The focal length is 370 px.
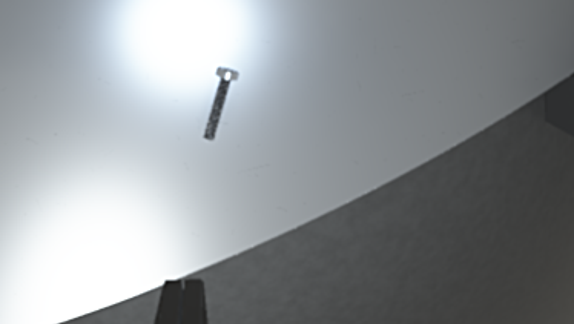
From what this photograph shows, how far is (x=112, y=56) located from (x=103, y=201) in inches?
6.51

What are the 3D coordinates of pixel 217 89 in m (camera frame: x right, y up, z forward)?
(-0.067, 0.071, 0.350)

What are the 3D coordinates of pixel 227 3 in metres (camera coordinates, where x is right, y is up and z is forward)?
(-0.052, 0.151, 0.326)

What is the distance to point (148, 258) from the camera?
1.387 ft

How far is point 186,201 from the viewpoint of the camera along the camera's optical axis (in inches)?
15.89

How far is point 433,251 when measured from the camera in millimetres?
1602

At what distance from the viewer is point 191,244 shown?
0.431 meters

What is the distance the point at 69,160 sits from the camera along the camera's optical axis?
1.121 feet

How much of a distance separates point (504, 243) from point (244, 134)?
195.4cm

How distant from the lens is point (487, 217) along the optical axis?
163.1 centimetres

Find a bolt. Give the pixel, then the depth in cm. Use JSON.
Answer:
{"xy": [220, 100], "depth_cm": 34.9}

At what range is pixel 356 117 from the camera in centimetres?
42.0

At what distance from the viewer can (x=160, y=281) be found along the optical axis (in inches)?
17.46

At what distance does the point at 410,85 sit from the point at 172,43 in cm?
27.5
